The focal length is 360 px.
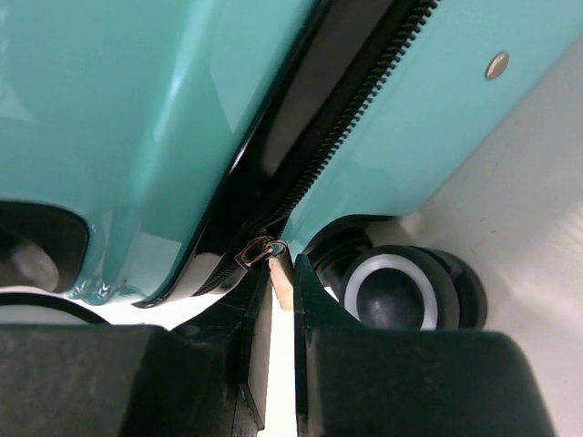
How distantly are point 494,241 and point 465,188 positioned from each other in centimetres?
2.9

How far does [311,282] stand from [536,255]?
0.108m

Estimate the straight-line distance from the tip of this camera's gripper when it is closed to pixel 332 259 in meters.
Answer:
0.051

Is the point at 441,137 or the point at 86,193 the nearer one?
the point at 86,193

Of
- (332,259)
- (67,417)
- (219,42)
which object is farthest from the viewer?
(332,259)

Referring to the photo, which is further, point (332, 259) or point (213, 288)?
point (332, 259)

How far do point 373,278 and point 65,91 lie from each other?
13.7cm

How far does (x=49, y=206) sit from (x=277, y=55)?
0.228 feet

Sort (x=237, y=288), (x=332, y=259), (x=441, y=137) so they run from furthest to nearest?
1. (x=332, y=259)
2. (x=441, y=137)
3. (x=237, y=288)

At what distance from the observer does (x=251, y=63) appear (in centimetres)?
8.6

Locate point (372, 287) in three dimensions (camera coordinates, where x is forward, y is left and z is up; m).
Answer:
(0.167, -0.034, -0.033)

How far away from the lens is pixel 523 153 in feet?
0.517

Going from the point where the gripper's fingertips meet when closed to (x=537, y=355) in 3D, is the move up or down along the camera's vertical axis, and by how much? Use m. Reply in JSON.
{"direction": "down", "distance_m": 0.040}

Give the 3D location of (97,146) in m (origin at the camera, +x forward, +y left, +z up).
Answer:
(0.085, 0.048, 0.017)

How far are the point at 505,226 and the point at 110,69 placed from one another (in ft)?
0.537

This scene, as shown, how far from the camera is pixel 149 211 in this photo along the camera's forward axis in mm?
105

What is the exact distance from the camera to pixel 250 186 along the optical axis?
0.115 metres

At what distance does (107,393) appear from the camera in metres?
0.030

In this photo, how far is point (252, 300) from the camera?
0.093m

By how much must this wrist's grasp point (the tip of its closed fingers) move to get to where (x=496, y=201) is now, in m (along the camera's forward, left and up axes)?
(0.017, -0.098, 0.026)

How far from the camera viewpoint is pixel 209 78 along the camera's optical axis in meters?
0.085

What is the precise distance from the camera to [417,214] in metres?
0.196

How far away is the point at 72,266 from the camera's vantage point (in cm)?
10.8

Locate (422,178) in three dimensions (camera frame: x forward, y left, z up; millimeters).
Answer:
(170, -58, 18)

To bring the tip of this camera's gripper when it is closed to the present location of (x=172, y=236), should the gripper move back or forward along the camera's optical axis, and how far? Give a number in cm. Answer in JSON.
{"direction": "back", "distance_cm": 3.2}

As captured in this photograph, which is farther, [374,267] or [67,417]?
[374,267]

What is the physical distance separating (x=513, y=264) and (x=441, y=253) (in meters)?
0.031
